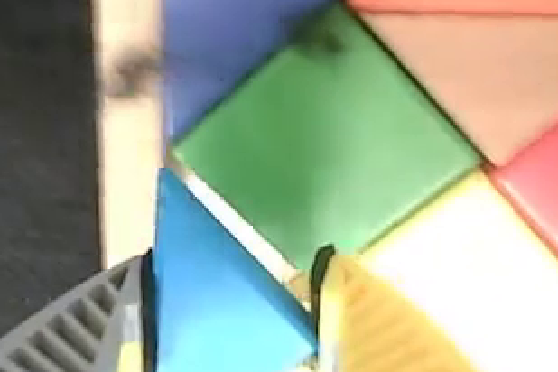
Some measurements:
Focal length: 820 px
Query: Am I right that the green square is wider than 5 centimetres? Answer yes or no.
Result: No.
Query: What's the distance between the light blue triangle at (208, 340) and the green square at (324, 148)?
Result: They're about 3.5 centimetres apart.
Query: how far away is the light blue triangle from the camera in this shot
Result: It's 11.7 centimetres away.
